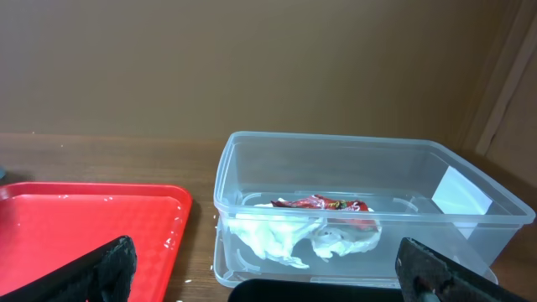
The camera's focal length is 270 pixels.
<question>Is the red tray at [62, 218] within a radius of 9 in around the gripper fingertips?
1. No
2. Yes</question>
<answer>1</answer>
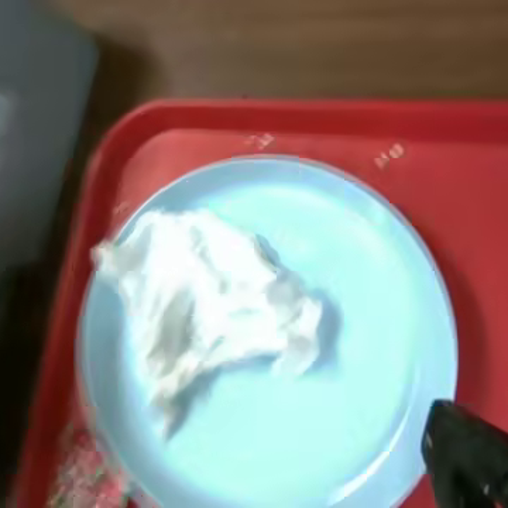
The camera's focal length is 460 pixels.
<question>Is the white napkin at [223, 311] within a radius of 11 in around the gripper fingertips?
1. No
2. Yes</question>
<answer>2</answer>
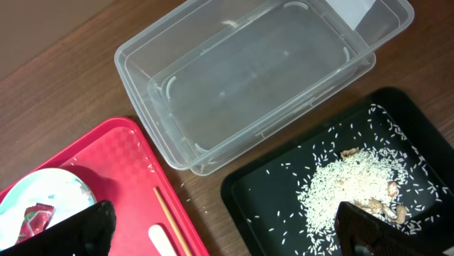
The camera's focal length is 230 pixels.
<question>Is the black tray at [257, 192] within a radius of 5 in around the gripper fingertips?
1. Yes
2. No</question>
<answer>2</answer>
